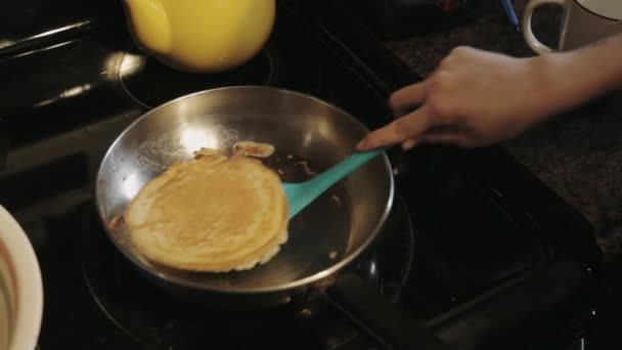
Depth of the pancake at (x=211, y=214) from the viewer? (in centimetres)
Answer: 88.4cm
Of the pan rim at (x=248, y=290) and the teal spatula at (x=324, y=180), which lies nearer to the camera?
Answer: the pan rim
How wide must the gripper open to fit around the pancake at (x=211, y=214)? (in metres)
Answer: 0.148m
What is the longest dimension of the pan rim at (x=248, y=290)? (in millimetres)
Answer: 235mm
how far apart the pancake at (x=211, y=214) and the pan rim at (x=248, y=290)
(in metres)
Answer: 0.142m
